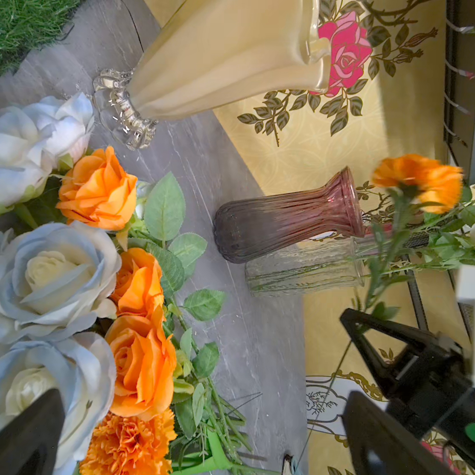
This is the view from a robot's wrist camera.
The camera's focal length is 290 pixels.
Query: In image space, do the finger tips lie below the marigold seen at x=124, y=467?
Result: No.
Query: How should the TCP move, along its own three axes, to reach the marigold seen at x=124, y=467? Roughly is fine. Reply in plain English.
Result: For the jaws to reach the marigold seen at x=124, y=467, they need to travel 52 mm left, 134 mm down and 50 mm forward.
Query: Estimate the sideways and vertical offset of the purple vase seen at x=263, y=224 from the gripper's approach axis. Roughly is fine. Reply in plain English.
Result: Aligning the claw with the purple vase seen at x=263, y=224 in the gripper's frame takes 103 mm right and 89 mm down.
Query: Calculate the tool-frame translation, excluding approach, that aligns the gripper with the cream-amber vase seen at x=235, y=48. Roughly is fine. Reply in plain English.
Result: The end effector points straight at the cream-amber vase seen at x=235, y=48 after shifting 30 mm right and 117 mm up.
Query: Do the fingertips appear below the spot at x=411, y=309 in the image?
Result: Yes.
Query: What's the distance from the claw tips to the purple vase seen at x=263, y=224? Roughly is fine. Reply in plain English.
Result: Measured at the fingertips, my distance to the purple vase seen at x=263, y=224 is 379 mm.
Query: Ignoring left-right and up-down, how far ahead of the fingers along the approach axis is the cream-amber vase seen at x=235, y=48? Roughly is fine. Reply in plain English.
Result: Looking down the gripper's axis, the fingertips are behind the cream-amber vase seen at x=235, y=48 by 217 mm.
